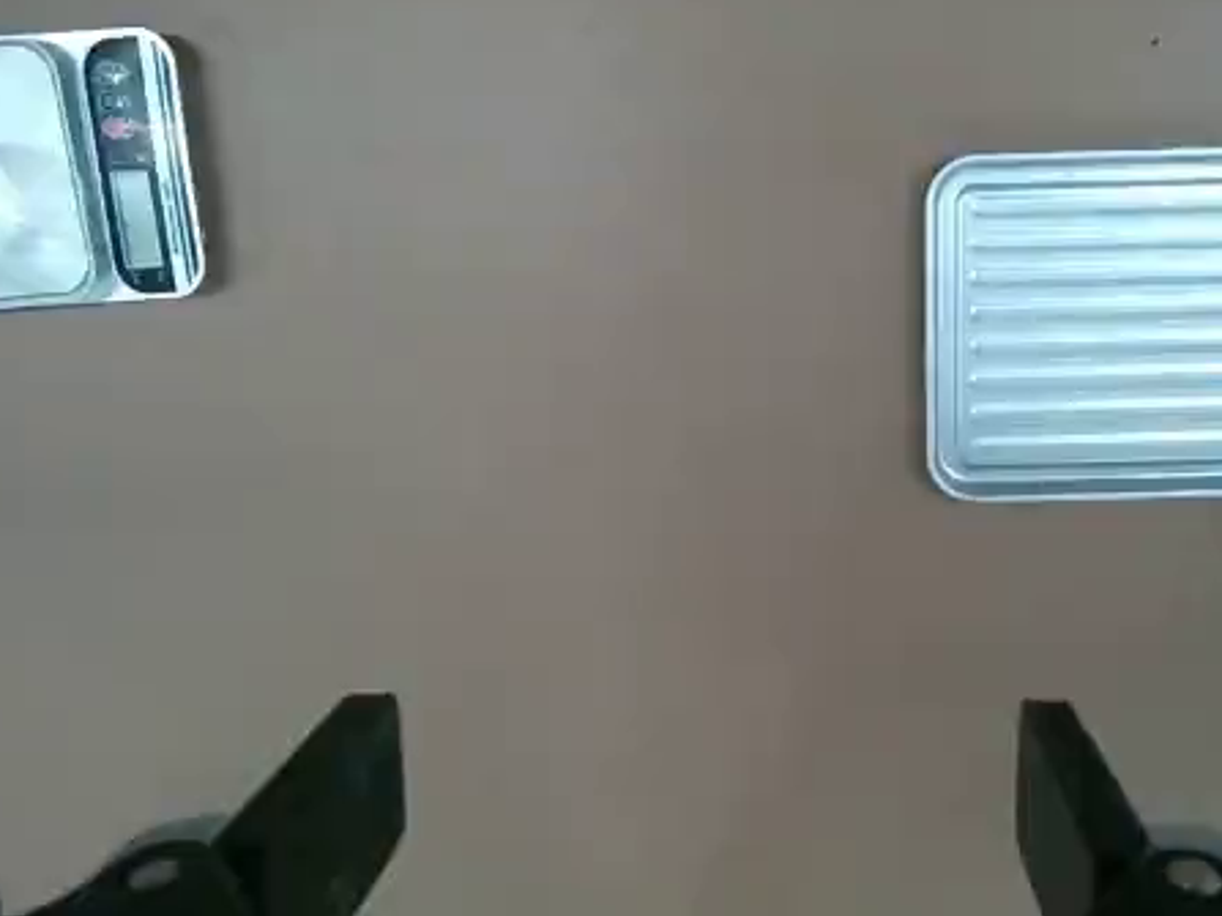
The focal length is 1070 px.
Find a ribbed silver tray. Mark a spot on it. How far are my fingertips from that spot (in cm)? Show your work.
Where the fingertips would meet: at (716, 717), depth ≈ 15.6 cm
Ribbed silver tray: at (1155, 324), depth ≈ 60.7 cm
Ahead = object depth − fingertip depth = 60.7 − 15.6 = 45.1 cm
Right of the fingertips ≈ 22.7 cm
Down from the fingertips ≈ -7.9 cm
Straight-line distance = √(ahead² + right² + down²) = √(45.1² + 22.7² + (-7.9)²) = 51.1 cm
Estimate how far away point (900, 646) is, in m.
0.65
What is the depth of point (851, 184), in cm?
59.8
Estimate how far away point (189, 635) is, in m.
0.65
